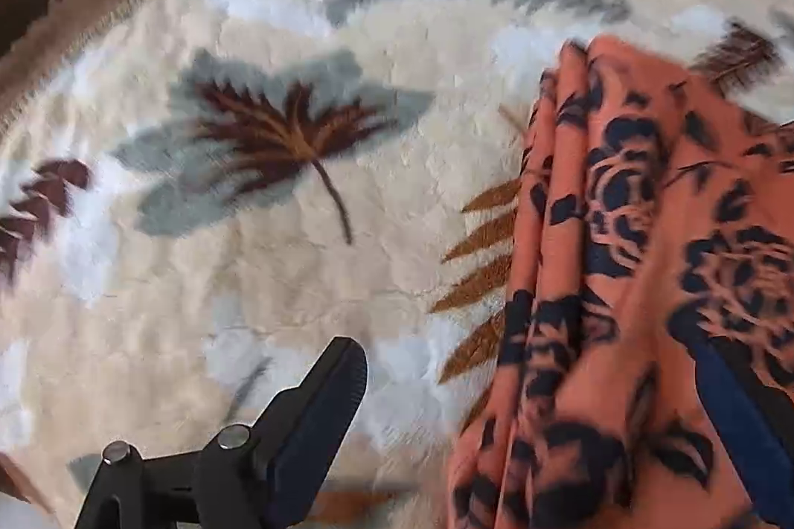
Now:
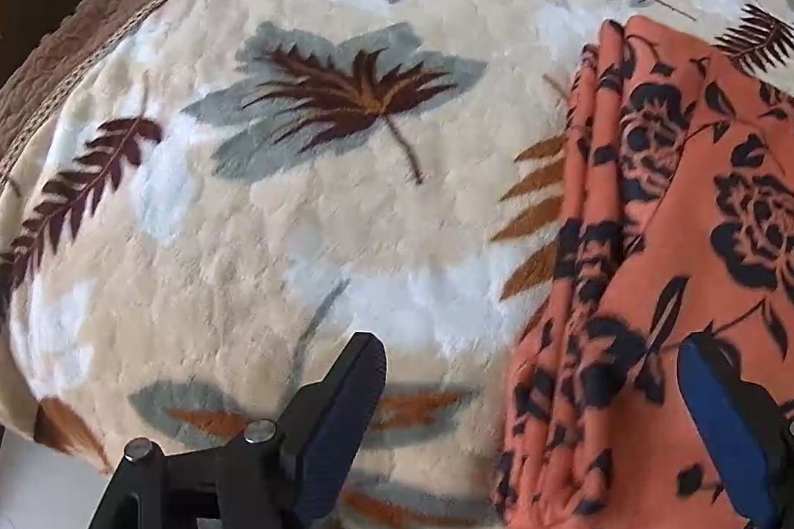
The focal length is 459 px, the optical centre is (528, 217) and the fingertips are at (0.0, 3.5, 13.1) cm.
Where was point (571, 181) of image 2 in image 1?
[523, 239]
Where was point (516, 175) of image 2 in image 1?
[462, 231]
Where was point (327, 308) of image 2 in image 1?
[247, 390]
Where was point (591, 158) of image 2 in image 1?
[549, 210]
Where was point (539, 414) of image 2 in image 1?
[478, 526]
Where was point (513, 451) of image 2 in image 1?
out of view
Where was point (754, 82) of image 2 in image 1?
[736, 110]
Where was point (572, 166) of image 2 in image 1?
[525, 220]
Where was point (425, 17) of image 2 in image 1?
[369, 43]
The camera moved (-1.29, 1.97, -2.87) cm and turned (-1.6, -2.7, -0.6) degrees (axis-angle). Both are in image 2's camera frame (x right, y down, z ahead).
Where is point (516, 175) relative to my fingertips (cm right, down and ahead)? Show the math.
Match in image 1: (462, 231)
Lens distortion: small
Corrected for the turn = (462, 231) rotated by (1.6, 2.7, 0.6) degrees = (484, 218)
Parallax in y = 218 − 175 = 43 px
Pixels from centre = 218 − 217 = 1 px
Depth = (focal length × move down − pixels from centre × move ahead) ÷ parallax = (459 × 1.97 − 1 × (-2.87)) ÷ 43 = (904.23 − (-2.87)) ÷ 43 = 907.1 ÷ 43 = 21.1 cm
Right of the camera = (x − centre x) × depth ÷ focal length = (516 − 528) × 21.1 ÷ 459 = -0.6 cm
Down from the camera = (y − centre y) × depth ÷ focal length = (175 − 217) × 21.1 ÷ 459 = -1.9 cm
Offset = (right, down, depth) − fingertips = (-0.6, -1.9, 21.1) − (0.0, 3.5, 13.1) = (-0.6, -5.4, 8.0) cm
Between the fingers? no
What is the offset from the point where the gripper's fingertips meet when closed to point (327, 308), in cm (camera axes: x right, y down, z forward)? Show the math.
Match in image 1: (247, 390)
Lens distortion: too large to triangulate
Estimated depth ≈ 16.6 cm
Right of the camera ≈ -7.9 cm
Down from the camera ≈ 3.6 cm
Offset = (right, down, depth) − fingertips = (-7.9, 3.6, 16.6) − (0.0, 3.5, 13.1) = (-7.9, 0.1, 3.5) cm
Between the fingers? no
